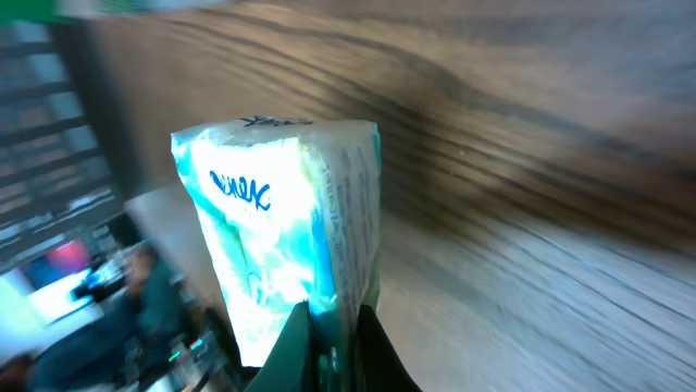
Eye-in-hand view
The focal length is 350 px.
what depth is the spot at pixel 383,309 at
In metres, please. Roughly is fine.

It's 0.16 metres away.

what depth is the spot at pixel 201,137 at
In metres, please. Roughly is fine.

It's 0.09 metres away.

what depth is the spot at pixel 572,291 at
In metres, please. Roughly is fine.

It's 0.09 metres away.

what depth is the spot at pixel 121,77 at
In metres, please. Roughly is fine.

It's 0.35 metres away.

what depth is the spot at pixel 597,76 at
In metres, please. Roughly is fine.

It's 0.07 metres away.

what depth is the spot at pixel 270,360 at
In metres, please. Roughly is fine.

It's 0.06 metres away.

